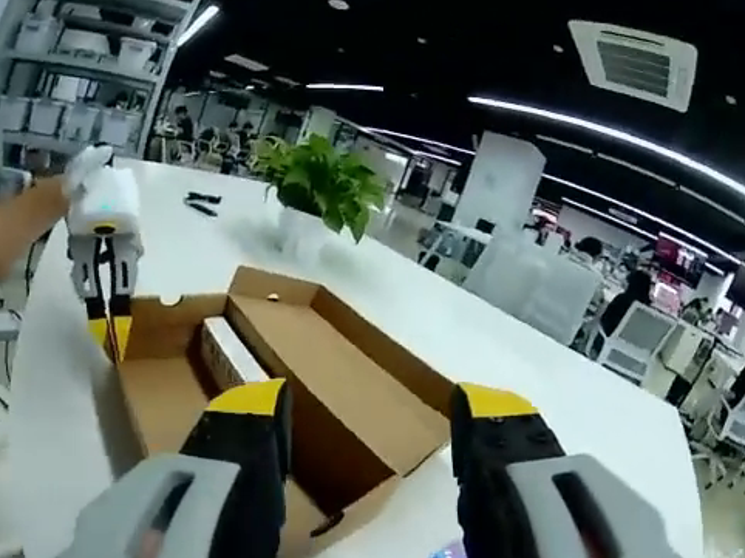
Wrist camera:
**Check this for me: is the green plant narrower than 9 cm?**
No

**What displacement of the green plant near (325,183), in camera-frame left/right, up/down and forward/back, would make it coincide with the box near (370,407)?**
Right: 9.8 cm; down: 30.5 cm; back: 52.2 cm

